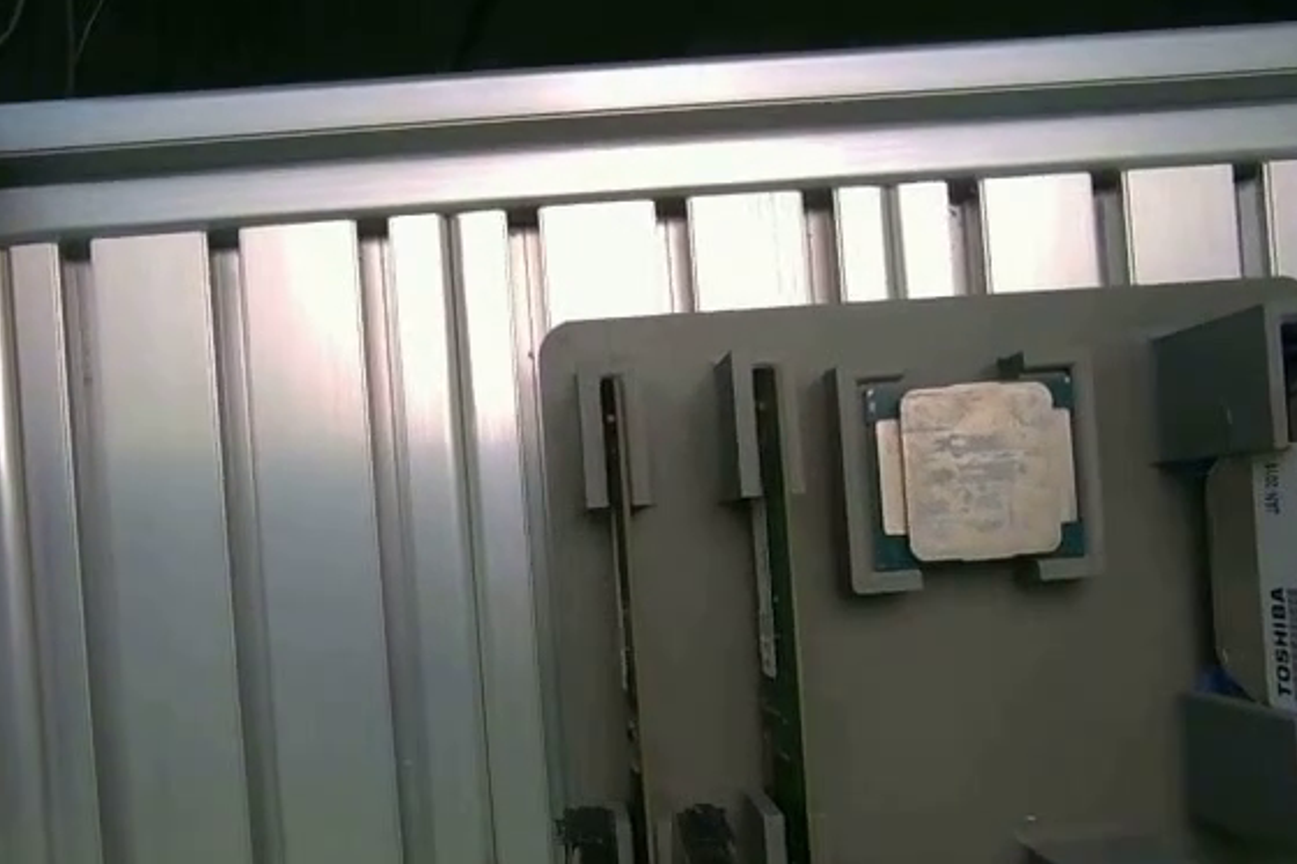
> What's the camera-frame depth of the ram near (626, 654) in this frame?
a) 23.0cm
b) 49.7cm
a)
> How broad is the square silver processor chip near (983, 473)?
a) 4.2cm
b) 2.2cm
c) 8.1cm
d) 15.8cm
a)
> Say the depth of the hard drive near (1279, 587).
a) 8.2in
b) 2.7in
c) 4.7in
a)
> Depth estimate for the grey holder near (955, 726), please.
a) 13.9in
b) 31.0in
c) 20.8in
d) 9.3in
d)
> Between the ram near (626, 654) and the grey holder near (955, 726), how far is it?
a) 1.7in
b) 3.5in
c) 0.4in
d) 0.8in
b)
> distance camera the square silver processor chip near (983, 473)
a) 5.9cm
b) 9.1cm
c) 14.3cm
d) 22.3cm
d)
